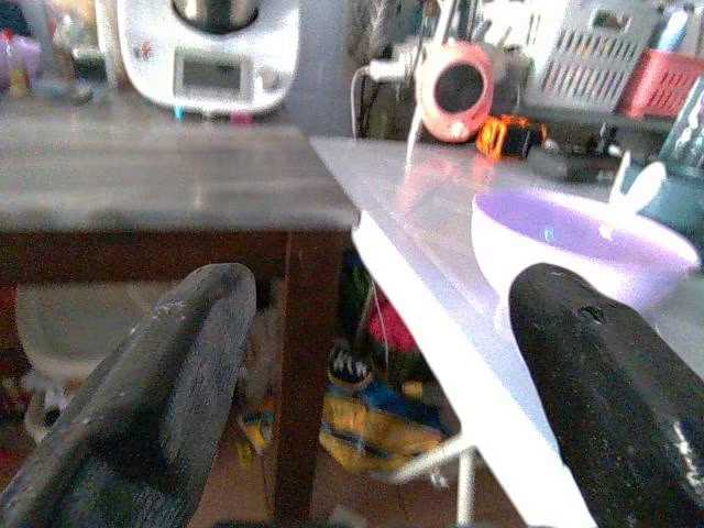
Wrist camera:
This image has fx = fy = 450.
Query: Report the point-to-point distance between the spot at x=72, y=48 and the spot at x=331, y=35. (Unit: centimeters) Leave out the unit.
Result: 51.0
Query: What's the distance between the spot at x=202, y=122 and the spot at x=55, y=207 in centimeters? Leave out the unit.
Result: 38.1
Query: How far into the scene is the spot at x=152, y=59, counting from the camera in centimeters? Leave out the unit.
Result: 70.2
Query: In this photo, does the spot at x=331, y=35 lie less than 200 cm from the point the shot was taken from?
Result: yes
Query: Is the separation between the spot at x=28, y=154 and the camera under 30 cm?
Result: no
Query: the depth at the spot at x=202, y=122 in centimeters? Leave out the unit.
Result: 71.9
